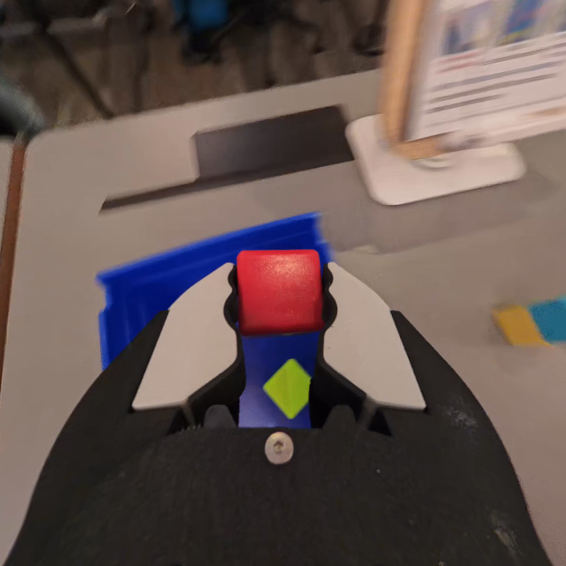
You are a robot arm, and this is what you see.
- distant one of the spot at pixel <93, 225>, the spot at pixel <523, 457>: The spot at pixel <93, 225>.
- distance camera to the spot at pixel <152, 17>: 1615 mm.
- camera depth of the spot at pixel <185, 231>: 343 mm.
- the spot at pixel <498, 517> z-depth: 43 mm.
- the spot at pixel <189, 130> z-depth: 396 mm.
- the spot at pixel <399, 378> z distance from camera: 67 mm.
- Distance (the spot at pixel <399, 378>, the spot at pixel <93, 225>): 434 mm.
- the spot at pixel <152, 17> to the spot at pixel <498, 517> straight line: 2596 mm.
